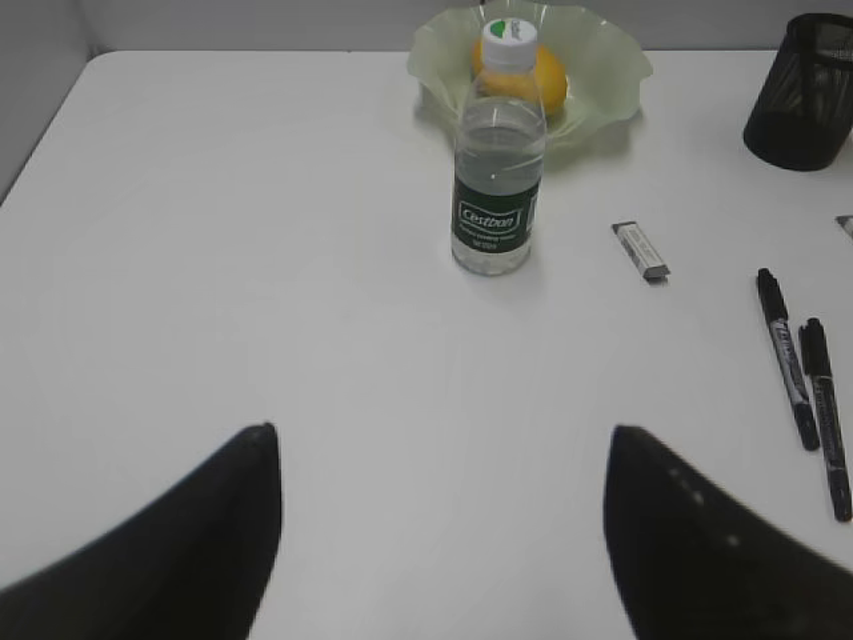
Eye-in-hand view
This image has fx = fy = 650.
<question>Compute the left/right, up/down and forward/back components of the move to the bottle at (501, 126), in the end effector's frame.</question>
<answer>Right by 4.1 centimeters, up by 3.0 centimeters, forward by 30.8 centimeters.</answer>
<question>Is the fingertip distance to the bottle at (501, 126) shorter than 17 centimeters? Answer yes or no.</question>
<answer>No.</answer>
